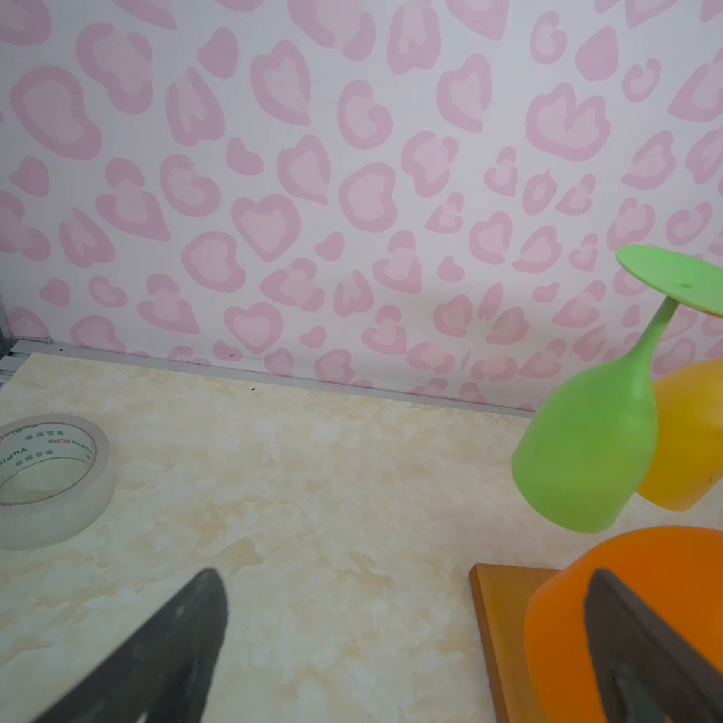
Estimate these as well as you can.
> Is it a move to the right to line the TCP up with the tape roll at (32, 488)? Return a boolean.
false
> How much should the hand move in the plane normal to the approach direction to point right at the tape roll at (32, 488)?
33.2 cm left and 17.4 cm down
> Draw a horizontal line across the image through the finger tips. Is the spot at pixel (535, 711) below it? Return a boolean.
true
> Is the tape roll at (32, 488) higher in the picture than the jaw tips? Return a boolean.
true
